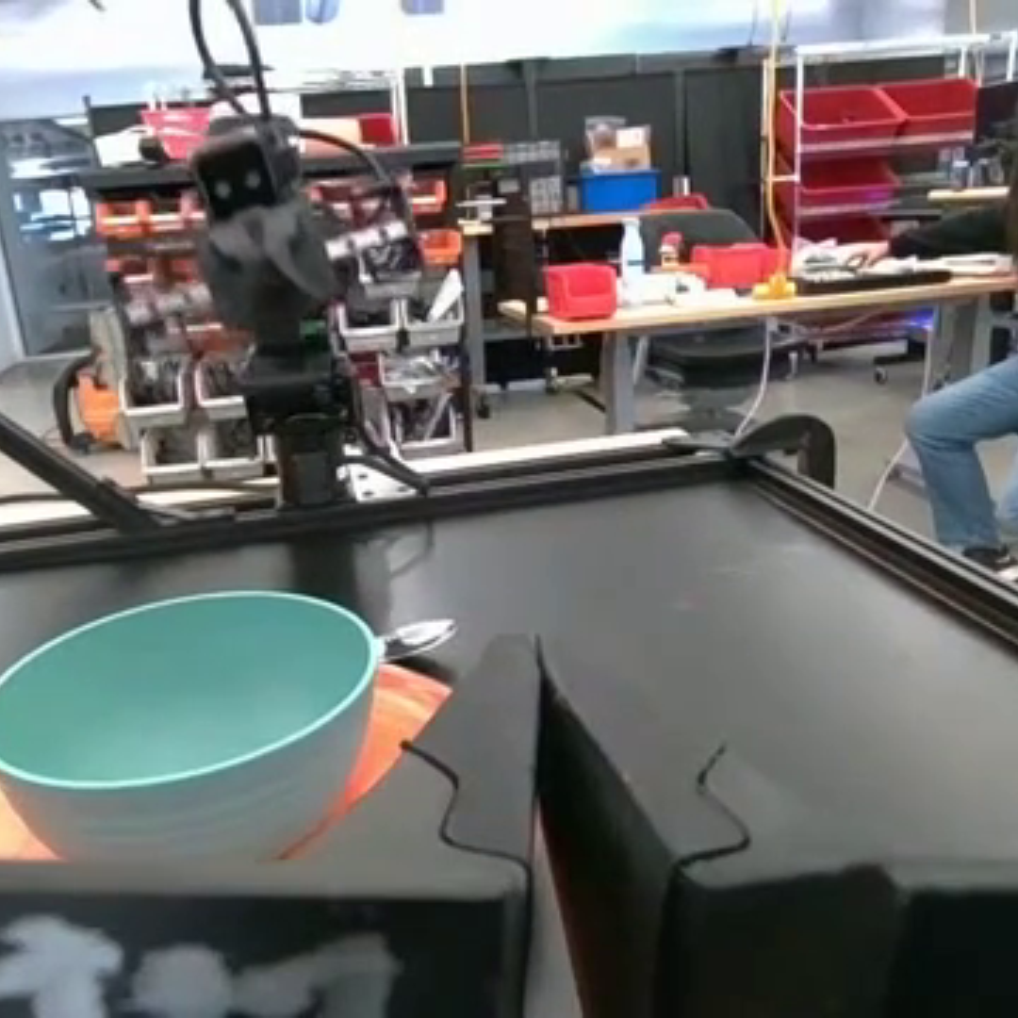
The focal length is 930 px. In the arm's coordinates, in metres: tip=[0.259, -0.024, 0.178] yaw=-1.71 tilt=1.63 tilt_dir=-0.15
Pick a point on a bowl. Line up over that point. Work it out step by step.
Bowl: at (168, 733)
Spot straight below the gripper: below the picture
Gap right in the picture ≈ -0.142 m
Gap up in the picture ≈ 0.252 m
Picture right, in the arm's axes = (cos(yaw), sin(yaw)) = (cos(-1.71), sin(-1.71)) = (-0.139, -0.990)
Picture up, in the arm's axes = (-sin(yaw), cos(yaw)) = (0.990, -0.139)
Move = gap right × picture right + gap up × picture up = -0.142 × (-0.139, -0.990) + 0.252 × (0.990, -0.139) = (0.269, 0.106) m
Target = tip + move = (0.259, -0.024) + (0.269, 0.106) = (0.528, 0.082) m
Distance to move = √(0.269² + 0.106²) = 0.289 m
Lined up before moving (within 0.02 m)? 0.289 ≥ 0.02, so no
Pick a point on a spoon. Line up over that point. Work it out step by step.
Spoon: at (425, 634)
Spot straight below the gripper: below the picture
Gap right in the picture ≈ -0.034 m
Gap up in the picture ≈ 0.366 m
Picture right, in the arm's axes = (cos(yaw), sin(yaw)) = (cos(-1.71), sin(-1.71)) = (-0.139, -0.990)
Picture up, in the arm's axes = (-sin(yaw), cos(yaw)) = (0.990, -0.139)
Move = gap right × picture right + gap up × picture up = -0.034 × (-0.139, -0.990) + 0.366 × (0.990, -0.139) = (0.367, -0.017) m
Target = tip + move = (0.259, -0.024) + (0.367, -0.017) = (0.626, -0.041) m
Distance to move = √(0.367² + (-0.017)²) = 0.367 m
Lined up before moving (within 0.02 m)? 0.367 ≥ 0.02, so no
